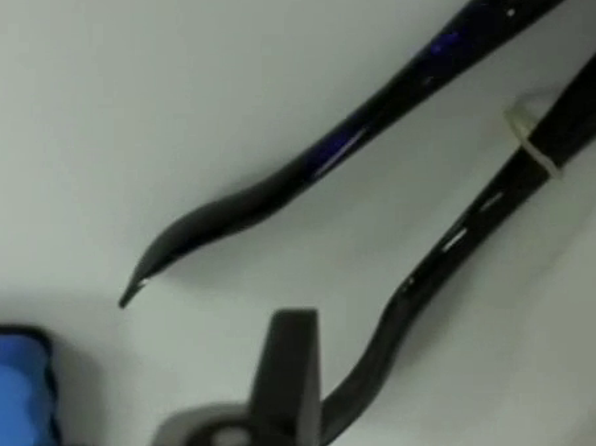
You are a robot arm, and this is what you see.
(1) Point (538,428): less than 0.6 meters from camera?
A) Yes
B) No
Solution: A) Yes
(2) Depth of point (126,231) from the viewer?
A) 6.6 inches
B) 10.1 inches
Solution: B) 10.1 inches
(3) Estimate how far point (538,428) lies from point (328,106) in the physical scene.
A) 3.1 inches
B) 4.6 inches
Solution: B) 4.6 inches
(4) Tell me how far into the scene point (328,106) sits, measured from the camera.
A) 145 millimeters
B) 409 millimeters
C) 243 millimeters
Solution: C) 243 millimeters
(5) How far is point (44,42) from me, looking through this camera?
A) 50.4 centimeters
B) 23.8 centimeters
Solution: B) 23.8 centimeters
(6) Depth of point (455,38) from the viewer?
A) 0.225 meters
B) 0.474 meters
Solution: A) 0.225 meters
